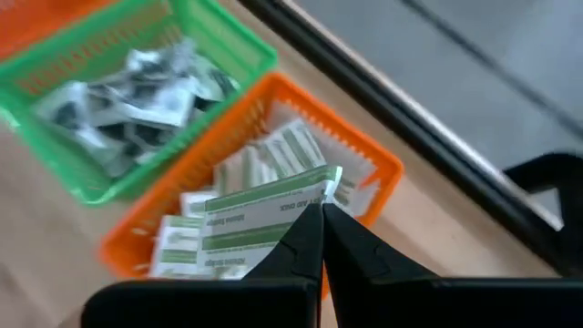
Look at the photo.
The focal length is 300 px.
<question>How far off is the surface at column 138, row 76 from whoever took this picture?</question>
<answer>20.4 centimetres</answer>
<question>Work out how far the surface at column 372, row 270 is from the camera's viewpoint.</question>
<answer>6.0 centimetres</answer>
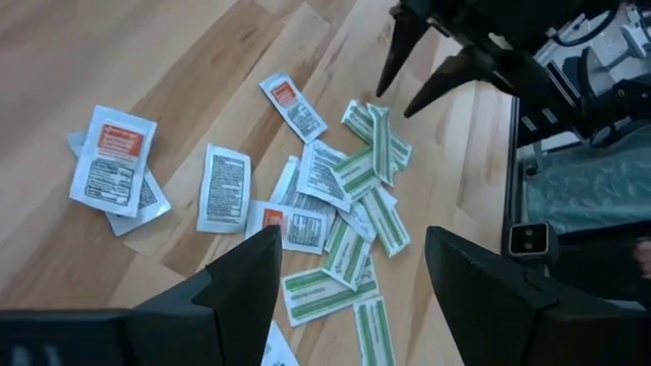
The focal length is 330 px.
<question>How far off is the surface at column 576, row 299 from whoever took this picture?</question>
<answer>6.0 centimetres</answer>
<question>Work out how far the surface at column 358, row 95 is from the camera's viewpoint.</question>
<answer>33.6 centimetres</answer>
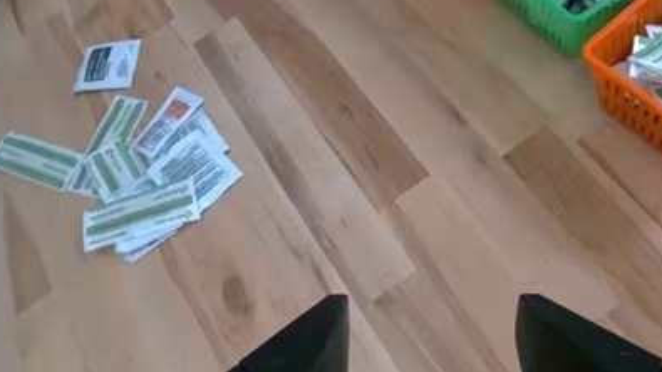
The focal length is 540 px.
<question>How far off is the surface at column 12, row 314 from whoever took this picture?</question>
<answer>41.4 centimetres</answer>
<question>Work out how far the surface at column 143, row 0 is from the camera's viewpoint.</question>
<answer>52.3 centimetres</answer>
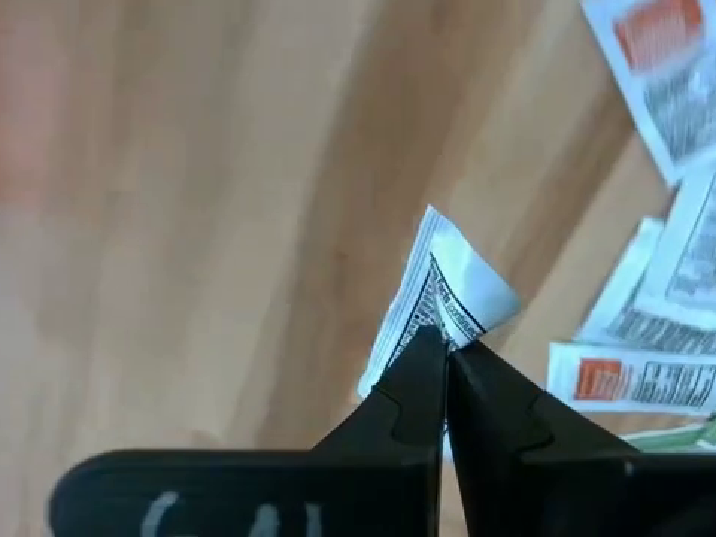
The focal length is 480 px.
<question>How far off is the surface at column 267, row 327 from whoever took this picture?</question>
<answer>19.3 centimetres</answer>
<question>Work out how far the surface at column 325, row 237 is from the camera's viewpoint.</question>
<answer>17.3 centimetres</answer>
